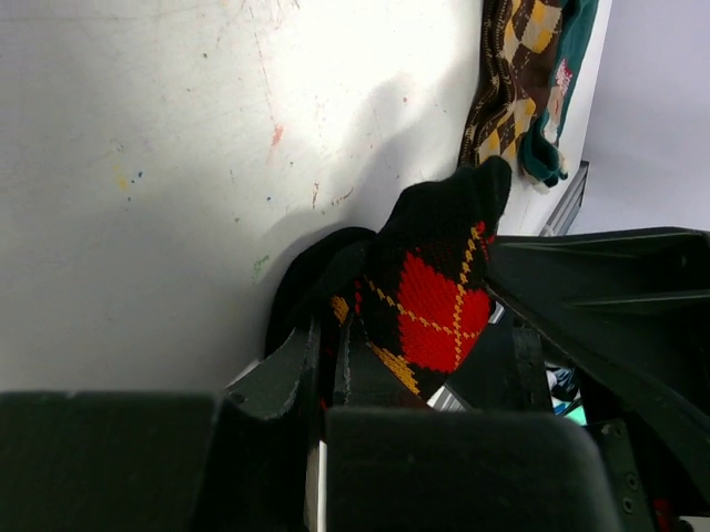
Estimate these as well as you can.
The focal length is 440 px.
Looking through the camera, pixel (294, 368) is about 9 cm away.
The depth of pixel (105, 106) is 9 cm.
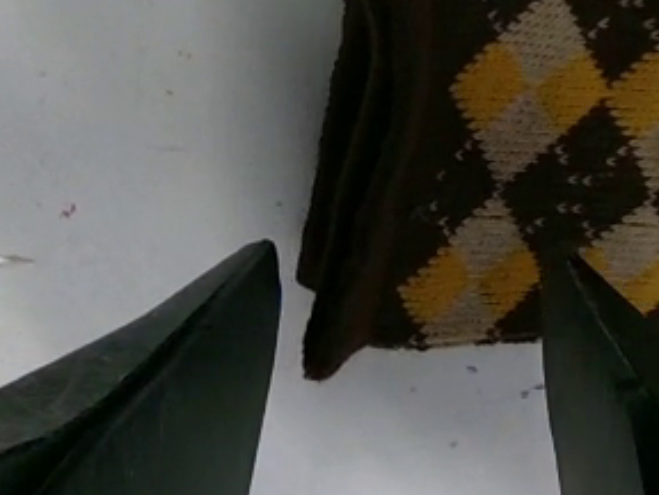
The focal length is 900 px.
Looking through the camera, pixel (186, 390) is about 10 cm away.
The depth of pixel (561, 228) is 16 cm.
